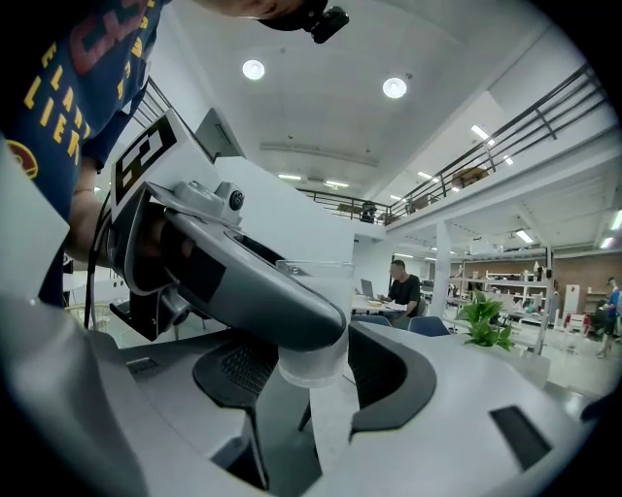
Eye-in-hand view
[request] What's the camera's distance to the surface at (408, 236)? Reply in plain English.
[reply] About 4.98 m.
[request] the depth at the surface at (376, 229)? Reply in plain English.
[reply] It's roughly 4.91 m from the lens.
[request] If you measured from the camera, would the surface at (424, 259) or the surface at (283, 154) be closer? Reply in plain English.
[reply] That's the surface at (283, 154).
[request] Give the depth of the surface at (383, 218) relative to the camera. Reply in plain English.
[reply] I'd say 5.22 m.
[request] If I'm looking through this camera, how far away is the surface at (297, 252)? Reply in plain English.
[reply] Looks like 3.14 m.
